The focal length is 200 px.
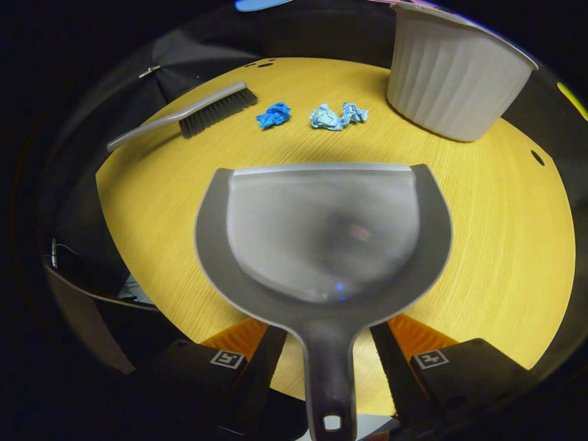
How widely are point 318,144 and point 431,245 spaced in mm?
170

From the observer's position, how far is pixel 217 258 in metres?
0.148

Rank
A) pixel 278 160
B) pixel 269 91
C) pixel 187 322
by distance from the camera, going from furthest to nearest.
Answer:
pixel 269 91 > pixel 278 160 > pixel 187 322

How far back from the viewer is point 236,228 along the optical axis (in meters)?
0.176

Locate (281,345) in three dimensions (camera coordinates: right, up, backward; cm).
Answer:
(-1.3, -9.9, -11.3)

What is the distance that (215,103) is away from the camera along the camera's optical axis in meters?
0.256

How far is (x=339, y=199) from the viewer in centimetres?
16.9

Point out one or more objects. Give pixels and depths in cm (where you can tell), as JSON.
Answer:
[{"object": "dark blue paper wad", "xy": [273, 114], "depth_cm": 22.9}, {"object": "garbage bin", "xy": [455, 73]}, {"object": "pale blue wad", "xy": [332, 119], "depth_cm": 20.8}, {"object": "broom", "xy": [192, 115], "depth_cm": 24.8}, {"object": "wooden desktop", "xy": [516, 233]}, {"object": "dustpan", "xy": [323, 239], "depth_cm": 15.9}]

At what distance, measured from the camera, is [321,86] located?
28.6 centimetres

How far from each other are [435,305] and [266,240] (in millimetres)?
159

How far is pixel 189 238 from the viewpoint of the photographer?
0.188 meters

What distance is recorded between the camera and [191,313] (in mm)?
152

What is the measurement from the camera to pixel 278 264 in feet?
0.518

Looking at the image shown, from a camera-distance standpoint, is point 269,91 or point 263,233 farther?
point 269,91

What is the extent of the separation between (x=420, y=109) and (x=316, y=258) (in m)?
0.244

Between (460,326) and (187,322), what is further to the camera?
(187,322)

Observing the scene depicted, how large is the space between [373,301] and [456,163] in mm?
210

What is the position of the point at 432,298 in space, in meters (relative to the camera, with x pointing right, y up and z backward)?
(0.111, -0.074, -0.119)
